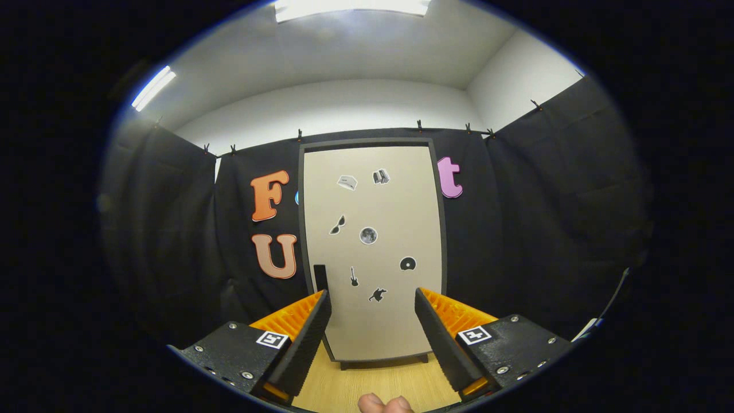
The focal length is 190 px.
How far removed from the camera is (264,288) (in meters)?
0.88

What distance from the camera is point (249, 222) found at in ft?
3.01

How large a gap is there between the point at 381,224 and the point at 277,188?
2.560 ft

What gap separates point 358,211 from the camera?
40.6 cm

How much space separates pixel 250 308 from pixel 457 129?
1873 mm

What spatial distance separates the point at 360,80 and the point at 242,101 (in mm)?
1137

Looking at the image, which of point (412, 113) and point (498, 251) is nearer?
point (498, 251)

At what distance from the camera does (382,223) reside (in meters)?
0.41

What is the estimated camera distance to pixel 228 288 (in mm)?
796

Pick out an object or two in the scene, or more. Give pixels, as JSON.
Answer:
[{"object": "shoe cabinet door", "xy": [373, 252]}]

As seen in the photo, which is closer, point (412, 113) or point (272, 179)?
point (272, 179)

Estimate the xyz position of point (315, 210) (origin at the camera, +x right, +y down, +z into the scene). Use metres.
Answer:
(-0.127, -0.010, 0.403)

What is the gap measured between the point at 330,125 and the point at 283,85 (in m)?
0.83

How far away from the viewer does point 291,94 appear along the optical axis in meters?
1.17

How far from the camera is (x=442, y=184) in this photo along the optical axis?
1.01 metres

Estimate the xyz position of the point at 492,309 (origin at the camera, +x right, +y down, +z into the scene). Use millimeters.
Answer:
(814, 738, 913)

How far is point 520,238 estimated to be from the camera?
0.85m

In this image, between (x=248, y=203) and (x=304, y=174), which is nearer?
(x=304, y=174)
